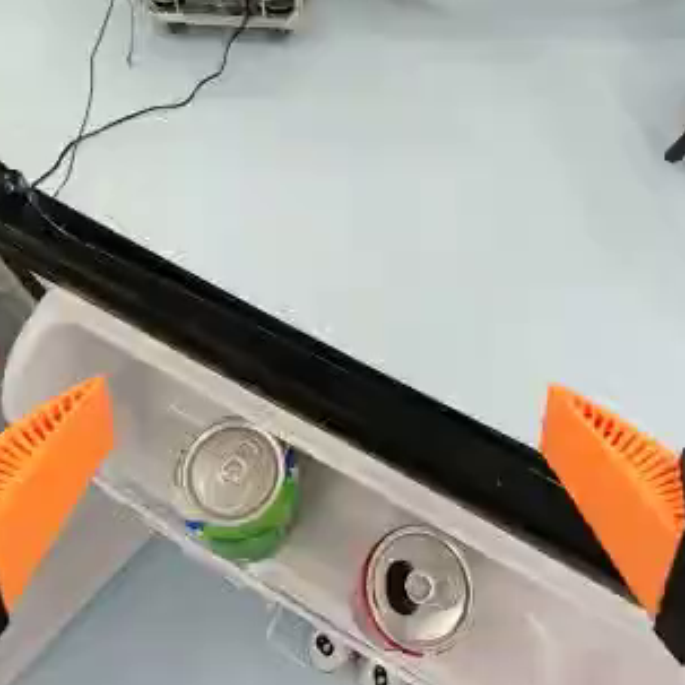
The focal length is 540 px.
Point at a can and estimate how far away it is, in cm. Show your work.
Location: (414, 595)
Edge pixels: (361, 575), (470, 606)
Span in the image = sqrt((470 - 361)^2 + (606 - 575)^2) = 113 px
Real span: about 5.4 cm
Depth = focal length * real span / span in the image = 540 * 5.4 / 113 = 25.8 cm
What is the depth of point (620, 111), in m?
1.594
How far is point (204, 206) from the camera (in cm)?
132.6
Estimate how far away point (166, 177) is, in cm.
137.0
